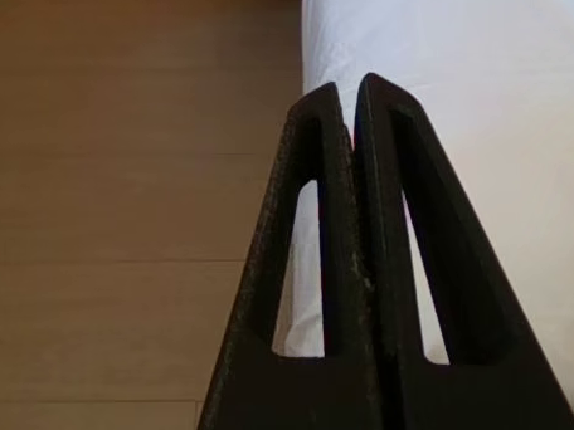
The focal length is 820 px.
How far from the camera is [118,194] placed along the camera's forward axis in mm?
1184

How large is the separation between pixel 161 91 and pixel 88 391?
1.765 feet

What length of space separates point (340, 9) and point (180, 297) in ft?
2.024

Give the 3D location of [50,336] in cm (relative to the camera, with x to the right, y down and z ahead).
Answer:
(-29.9, 15.1, 103.5)

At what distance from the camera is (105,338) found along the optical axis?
3.381ft

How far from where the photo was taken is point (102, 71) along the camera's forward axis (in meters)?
1.363

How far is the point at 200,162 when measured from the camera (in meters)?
1.221

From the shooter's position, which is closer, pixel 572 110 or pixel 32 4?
pixel 572 110

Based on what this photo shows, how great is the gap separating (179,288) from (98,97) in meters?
0.413

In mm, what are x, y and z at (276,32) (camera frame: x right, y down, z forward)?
(-22, -325, 1417)

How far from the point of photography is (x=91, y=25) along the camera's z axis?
144.0 cm

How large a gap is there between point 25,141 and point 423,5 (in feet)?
2.992

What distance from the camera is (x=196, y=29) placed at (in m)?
1.428

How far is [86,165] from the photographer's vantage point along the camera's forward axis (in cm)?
122.3

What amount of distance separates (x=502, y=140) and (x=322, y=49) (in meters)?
0.163

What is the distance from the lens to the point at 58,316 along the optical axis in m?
1.054

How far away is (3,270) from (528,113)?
2.817 ft

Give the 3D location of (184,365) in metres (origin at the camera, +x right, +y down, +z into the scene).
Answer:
(-0.127, 0.181, 1.006)

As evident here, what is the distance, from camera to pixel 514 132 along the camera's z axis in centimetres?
41.1
